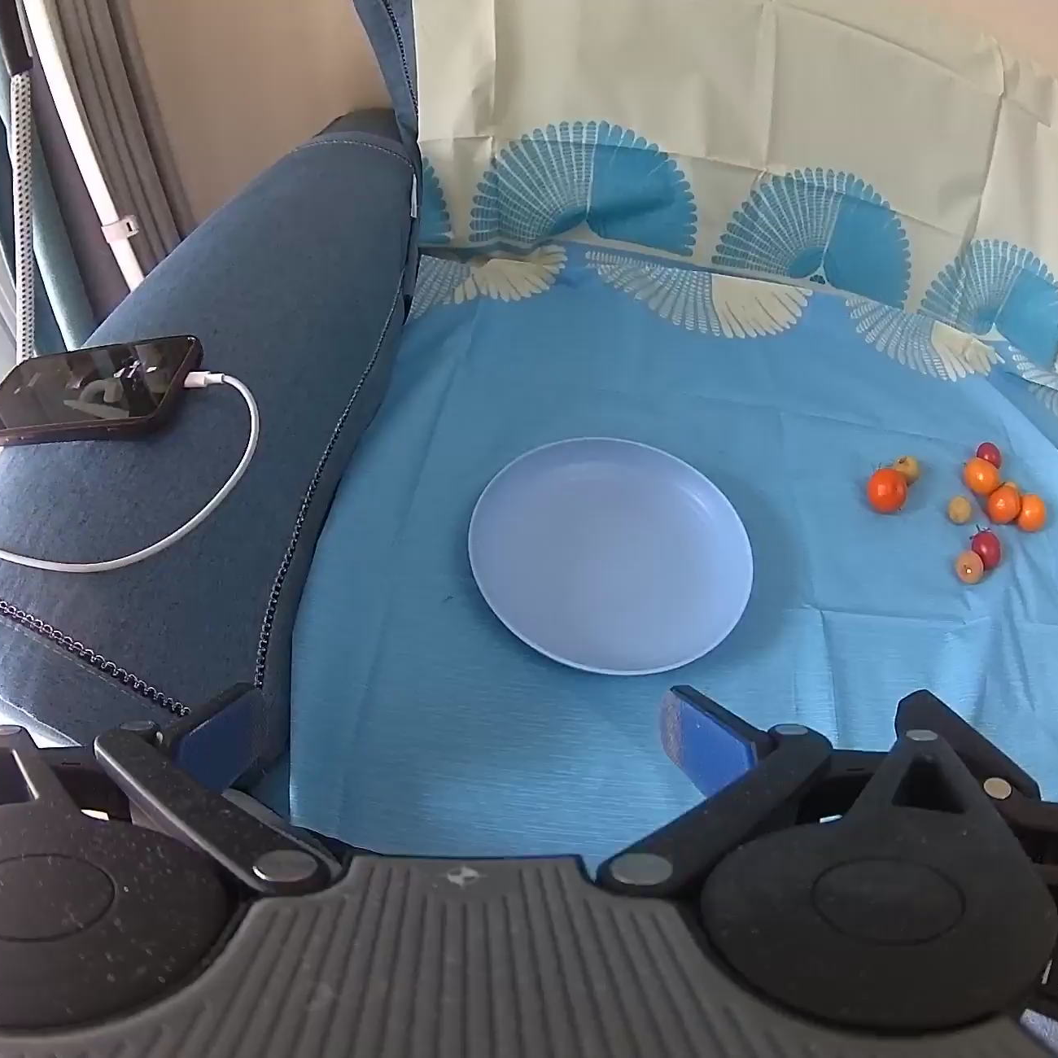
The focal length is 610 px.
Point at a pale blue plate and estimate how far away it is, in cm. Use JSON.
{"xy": [613, 560], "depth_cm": 41.8}
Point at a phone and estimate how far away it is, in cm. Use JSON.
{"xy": [107, 391], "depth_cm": 30.0}
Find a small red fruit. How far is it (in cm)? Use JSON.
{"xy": [983, 545], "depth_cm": 38.5}
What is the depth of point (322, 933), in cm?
5.0
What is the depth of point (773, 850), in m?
0.060
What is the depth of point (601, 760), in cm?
34.1
